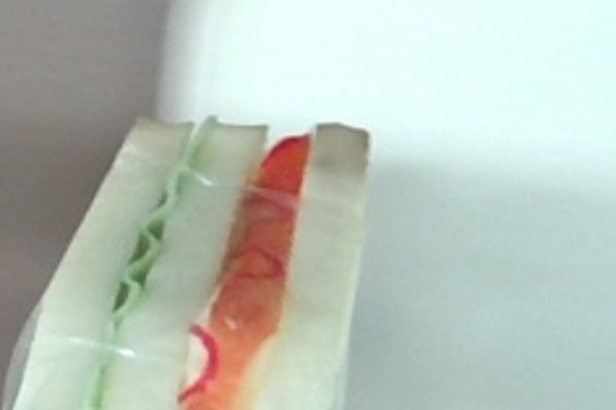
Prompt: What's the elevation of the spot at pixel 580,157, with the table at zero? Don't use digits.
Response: zero centimetres

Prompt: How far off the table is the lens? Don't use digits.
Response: twenty-nine centimetres

